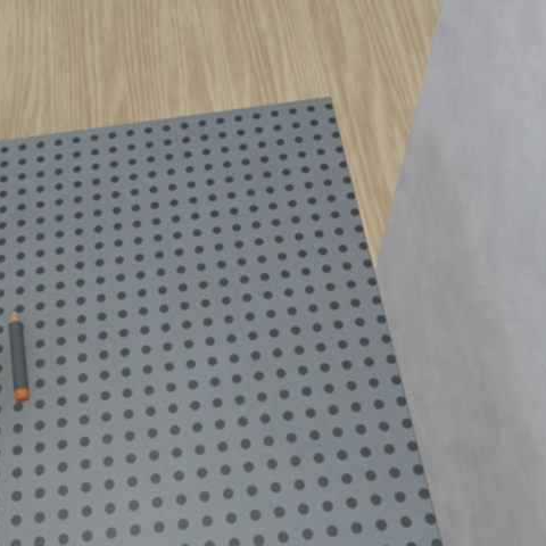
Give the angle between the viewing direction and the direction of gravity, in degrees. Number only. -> 29
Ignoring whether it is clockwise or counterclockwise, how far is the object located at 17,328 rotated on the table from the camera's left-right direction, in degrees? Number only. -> 76
